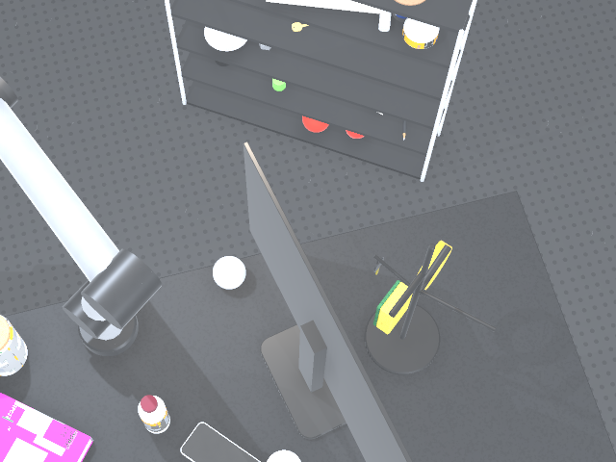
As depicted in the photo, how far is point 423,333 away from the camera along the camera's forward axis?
7.219 ft

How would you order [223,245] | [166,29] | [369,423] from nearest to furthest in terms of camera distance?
[369,423] → [223,245] → [166,29]

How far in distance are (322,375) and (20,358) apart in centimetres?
58.5

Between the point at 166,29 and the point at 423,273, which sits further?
the point at 166,29

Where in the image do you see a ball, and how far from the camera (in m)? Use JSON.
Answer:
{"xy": [229, 272], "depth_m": 2.188}

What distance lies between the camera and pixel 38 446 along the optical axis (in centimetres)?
208.3

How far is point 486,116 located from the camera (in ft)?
10.843

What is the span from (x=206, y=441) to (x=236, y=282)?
31.4 cm

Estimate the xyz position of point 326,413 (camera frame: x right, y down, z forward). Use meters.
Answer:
(0.036, 0.351, 2.140)

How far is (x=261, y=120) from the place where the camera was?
3273 millimetres

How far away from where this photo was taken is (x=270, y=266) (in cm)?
214.9

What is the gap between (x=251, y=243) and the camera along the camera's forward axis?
3.136m

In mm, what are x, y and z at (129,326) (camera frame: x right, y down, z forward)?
(-349, 187, 2173)

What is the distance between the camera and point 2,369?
6.950ft

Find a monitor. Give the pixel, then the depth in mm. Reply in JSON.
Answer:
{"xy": [326, 350], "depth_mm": 1928}

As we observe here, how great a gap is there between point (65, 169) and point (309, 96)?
2.420 ft

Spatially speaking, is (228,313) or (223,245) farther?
(223,245)

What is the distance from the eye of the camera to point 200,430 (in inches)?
83.63

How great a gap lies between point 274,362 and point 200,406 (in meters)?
0.167
